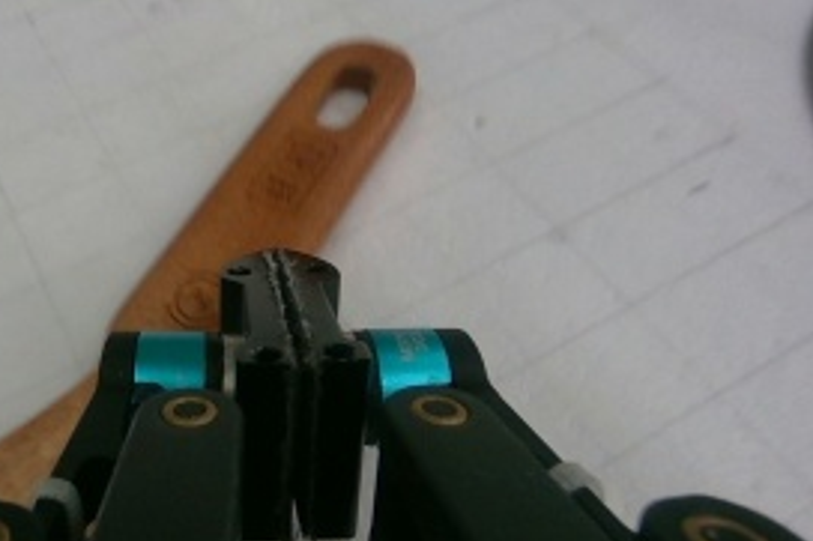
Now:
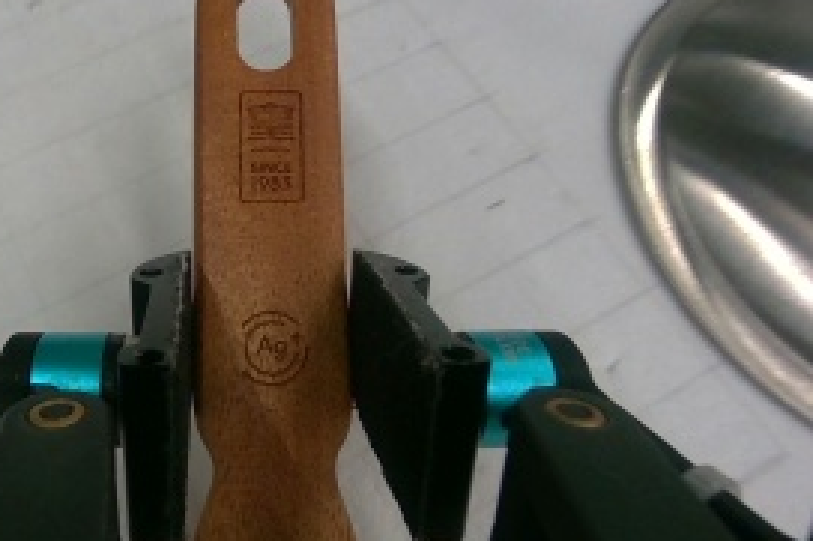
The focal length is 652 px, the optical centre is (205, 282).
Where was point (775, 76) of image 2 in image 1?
out of view
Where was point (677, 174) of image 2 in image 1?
out of view
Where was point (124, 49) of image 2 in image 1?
[255, 45]
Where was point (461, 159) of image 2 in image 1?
[647, 142]
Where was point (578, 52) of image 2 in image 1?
[753, 33]
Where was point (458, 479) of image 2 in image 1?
on the gripper
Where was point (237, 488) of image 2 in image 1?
moved
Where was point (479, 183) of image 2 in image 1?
[674, 165]
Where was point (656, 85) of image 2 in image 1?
out of view
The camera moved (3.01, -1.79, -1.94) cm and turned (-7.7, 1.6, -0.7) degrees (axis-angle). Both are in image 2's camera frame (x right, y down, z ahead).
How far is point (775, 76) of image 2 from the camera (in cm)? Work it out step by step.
In image 1: out of view, so can't triangulate
Depth by eye ≈ 15.6 cm
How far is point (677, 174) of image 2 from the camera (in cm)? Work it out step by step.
In image 1: out of view, so can't triangulate
Depth by eye ≈ 14.7 cm
